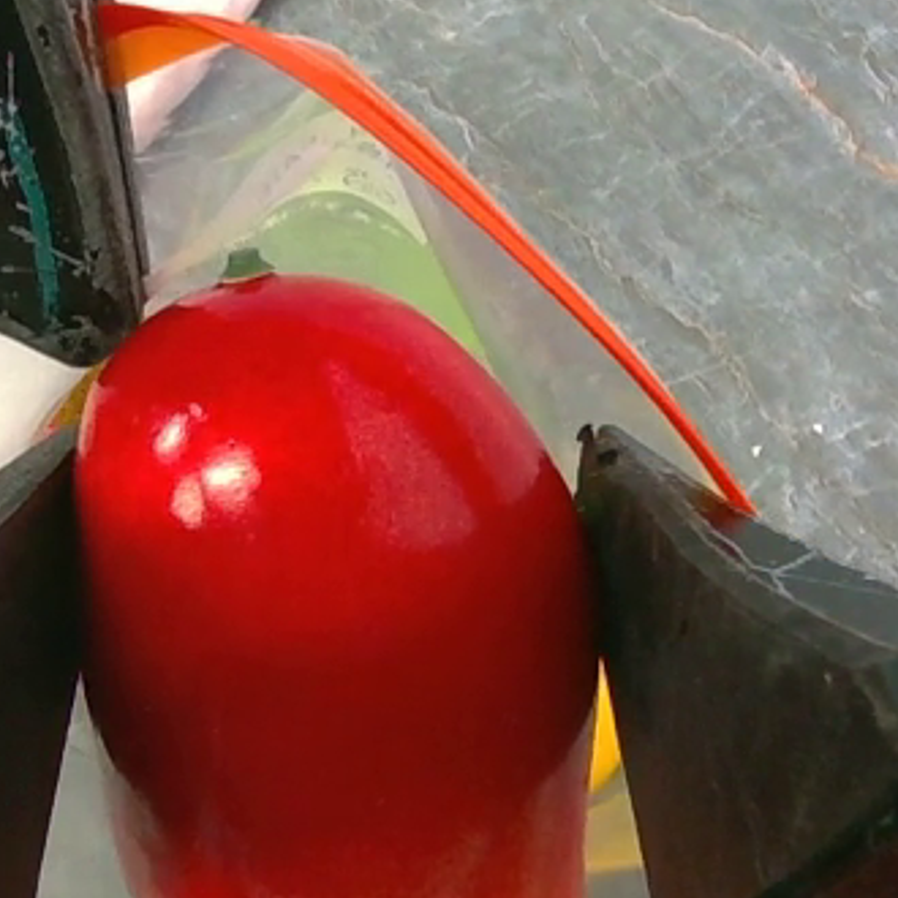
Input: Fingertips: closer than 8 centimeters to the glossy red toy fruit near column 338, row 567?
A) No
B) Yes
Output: B)
